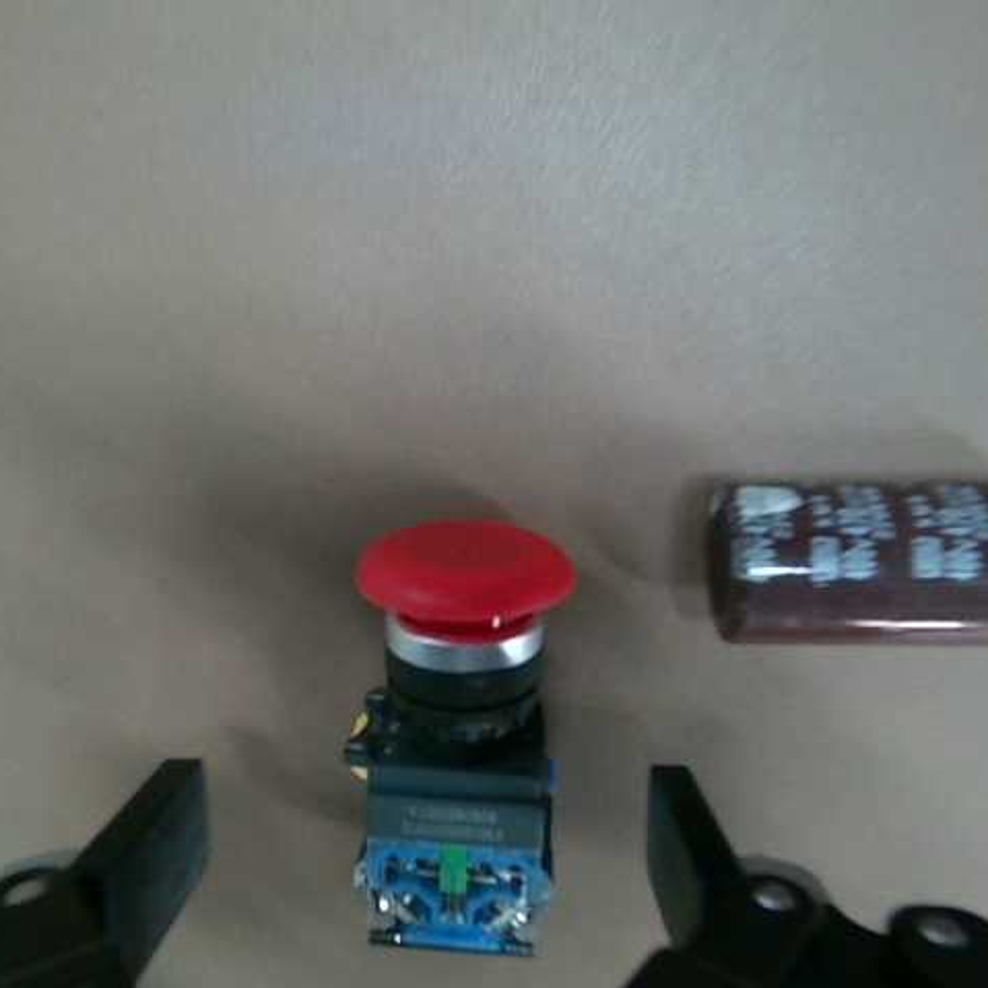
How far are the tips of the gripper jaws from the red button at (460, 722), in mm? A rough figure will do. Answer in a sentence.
Measured at the fingertips, my distance to the red button at (460, 722) is 32 mm.
